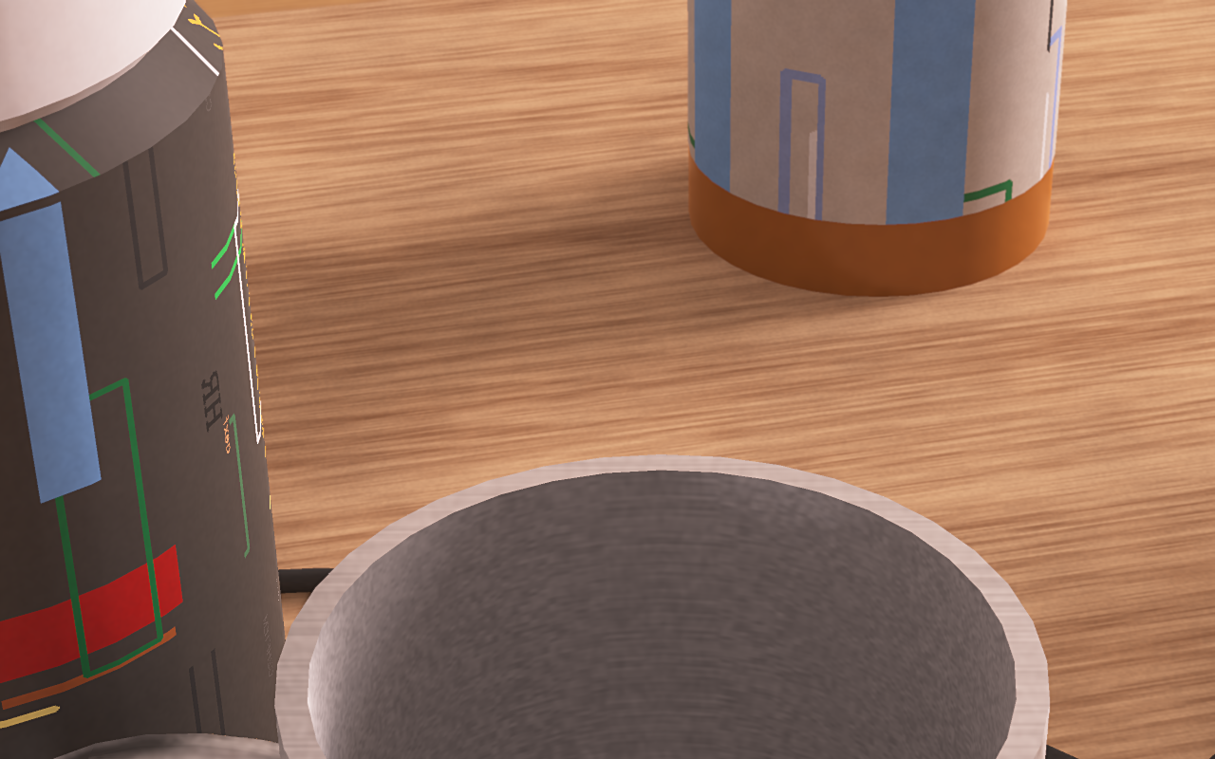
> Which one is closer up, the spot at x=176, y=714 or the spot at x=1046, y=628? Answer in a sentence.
Between the spot at x=176, y=714 and the spot at x=1046, y=628, the one more in the foreground is the spot at x=176, y=714.
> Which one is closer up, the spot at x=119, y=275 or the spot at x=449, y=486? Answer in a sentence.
Between the spot at x=119, y=275 and the spot at x=449, y=486, the one more in the foreground is the spot at x=119, y=275.
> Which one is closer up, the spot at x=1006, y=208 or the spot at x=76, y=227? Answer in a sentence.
Between the spot at x=1006, y=208 and the spot at x=76, y=227, the one more in the foreground is the spot at x=76, y=227.
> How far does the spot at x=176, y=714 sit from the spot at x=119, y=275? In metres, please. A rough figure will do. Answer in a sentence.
The distance from the spot at x=119, y=275 to the spot at x=176, y=714 is 0.05 meters.
